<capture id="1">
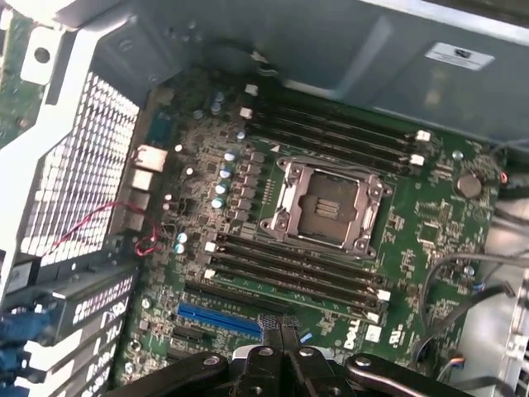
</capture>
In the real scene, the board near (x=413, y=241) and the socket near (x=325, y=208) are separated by 8 cm, point to point.
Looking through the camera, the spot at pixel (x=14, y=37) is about 23 cm away.
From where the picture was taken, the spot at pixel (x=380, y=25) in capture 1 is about 17 cm away.
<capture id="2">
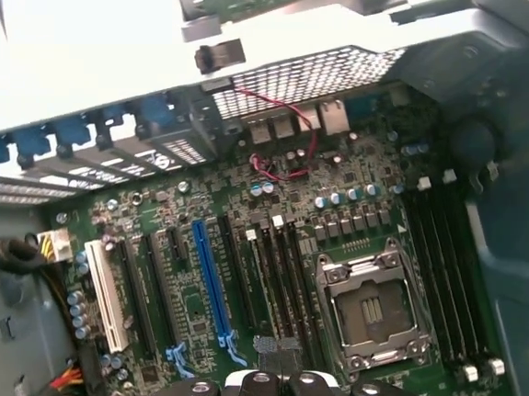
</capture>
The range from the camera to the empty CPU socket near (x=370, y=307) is 28 cm.
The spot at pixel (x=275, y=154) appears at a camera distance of 29 cm.
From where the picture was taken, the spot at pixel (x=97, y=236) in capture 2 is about 29 cm away.
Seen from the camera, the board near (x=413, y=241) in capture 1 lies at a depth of 28 cm.
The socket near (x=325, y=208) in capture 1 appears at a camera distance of 28 cm.
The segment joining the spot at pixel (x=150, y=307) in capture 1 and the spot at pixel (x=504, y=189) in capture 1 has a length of 33 cm.
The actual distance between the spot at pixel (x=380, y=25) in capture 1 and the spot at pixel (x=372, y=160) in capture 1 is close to 13 cm.
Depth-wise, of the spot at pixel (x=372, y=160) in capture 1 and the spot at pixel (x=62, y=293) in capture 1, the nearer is the spot at pixel (x=62, y=293) in capture 1.
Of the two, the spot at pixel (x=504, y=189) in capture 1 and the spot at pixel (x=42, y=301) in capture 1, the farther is the spot at pixel (x=504, y=189) in capture 1.
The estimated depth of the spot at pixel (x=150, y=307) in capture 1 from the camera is 28 cm.
